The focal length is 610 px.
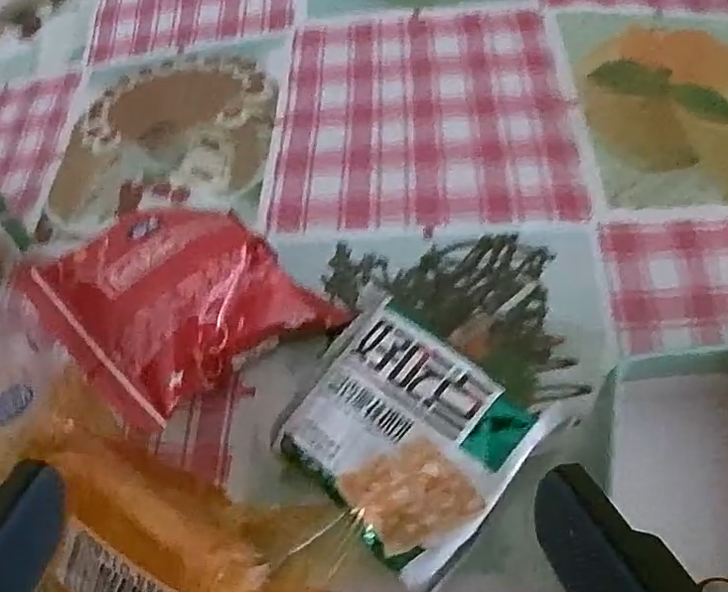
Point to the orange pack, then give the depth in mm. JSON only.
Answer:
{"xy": [146, 545], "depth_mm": 133}

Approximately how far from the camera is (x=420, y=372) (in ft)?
0.53

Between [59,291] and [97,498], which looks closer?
[97,498]

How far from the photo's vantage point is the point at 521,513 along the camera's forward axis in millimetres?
163

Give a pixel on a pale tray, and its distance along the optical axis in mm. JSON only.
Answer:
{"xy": [660, 365], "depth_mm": 150}

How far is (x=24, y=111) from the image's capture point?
29.2cm

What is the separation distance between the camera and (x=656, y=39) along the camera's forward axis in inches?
9.60

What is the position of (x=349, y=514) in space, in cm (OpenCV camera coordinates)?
(-0.3, 5.5, 14.9)

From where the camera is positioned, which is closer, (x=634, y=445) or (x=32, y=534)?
(x=32, y=534)

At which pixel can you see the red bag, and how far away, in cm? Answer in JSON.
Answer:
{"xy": [174, 317], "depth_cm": 16.0}

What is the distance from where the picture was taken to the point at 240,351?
0.617ft

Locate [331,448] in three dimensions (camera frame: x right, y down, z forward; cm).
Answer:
(-0.8, 4.0, 15.6)

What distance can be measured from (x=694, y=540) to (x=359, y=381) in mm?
108

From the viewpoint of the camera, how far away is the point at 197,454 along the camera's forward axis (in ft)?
0.61

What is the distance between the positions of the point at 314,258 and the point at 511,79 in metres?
0.12

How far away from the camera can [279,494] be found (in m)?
0.18

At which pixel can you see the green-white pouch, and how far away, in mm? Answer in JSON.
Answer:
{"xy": [401, 447], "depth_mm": 152}

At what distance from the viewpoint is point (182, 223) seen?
18.3 centimetres

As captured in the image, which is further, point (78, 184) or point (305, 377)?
point (78, 184)

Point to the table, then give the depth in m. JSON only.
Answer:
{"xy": [421, 108], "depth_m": 0.245}

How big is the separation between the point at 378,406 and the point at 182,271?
6.7 cm

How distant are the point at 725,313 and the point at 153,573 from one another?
189mm
